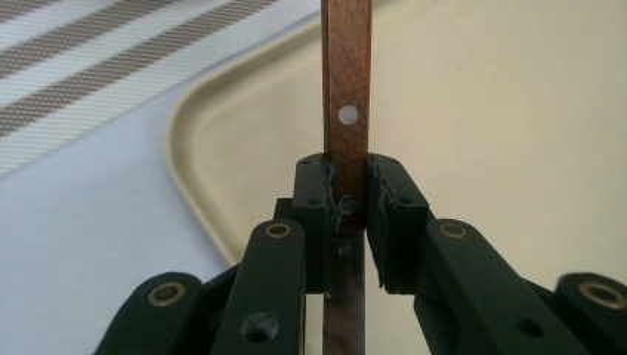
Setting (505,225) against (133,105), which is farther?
(505,225)

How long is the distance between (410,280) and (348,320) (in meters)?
0.028

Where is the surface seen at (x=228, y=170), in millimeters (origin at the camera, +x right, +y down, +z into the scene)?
(-40, -3, 151)

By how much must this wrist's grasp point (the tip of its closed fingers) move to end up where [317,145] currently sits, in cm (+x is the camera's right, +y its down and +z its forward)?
(-0.8, -1.8, 5.0)

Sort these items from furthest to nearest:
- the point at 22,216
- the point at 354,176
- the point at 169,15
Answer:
the point at 169,15 → the point at 22,216 → the point at 354,176

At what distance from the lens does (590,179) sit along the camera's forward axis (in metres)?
0.197

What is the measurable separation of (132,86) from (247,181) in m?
0.069

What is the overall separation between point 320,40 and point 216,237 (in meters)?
0.111

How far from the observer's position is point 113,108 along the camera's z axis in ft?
0.476

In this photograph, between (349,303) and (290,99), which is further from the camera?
(290,99)

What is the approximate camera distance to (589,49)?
210 mm

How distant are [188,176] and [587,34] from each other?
26.4 cm

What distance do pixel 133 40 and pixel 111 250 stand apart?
0.320 ft

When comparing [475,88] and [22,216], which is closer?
[22,216]

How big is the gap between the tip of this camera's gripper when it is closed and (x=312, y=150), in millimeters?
52

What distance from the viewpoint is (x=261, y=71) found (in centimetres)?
15.7

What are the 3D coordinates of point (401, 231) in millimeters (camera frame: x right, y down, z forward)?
(21, 13, 76)

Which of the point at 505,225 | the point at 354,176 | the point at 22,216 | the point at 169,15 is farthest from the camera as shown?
the point at 505,225

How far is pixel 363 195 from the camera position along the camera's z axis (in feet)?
0.318

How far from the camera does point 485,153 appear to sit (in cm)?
18.2

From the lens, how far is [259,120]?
0.157m

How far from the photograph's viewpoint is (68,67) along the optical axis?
0.143 m

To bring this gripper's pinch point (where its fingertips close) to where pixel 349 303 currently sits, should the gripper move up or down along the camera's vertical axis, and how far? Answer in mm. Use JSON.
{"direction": "down", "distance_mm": 37}

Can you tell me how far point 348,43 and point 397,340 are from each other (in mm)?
141

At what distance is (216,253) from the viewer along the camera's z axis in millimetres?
146

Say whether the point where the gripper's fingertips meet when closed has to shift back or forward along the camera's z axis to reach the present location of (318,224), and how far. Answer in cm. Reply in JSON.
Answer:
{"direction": "back", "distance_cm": 3.8}

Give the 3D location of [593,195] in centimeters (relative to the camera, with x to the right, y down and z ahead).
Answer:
(17.2, 1.1, 19.6)
